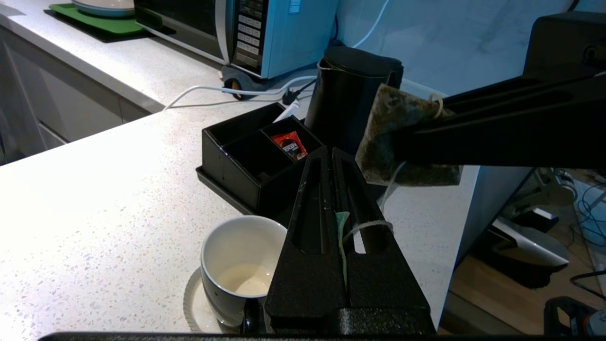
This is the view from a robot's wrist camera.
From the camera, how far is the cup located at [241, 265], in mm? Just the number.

349

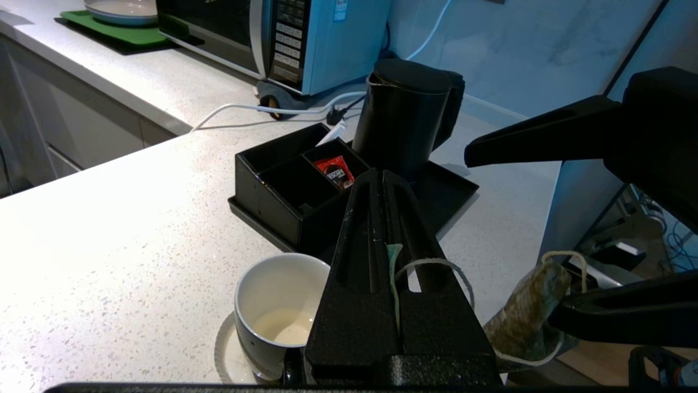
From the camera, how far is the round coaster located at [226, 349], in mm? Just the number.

338

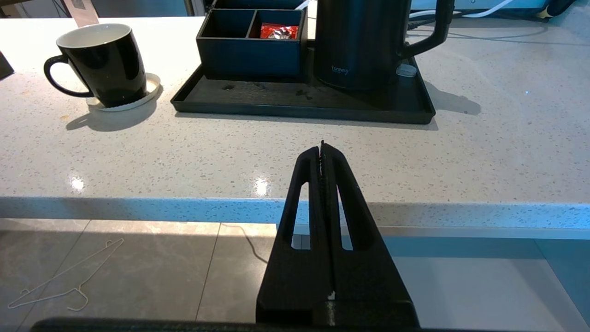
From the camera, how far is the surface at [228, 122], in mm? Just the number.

396

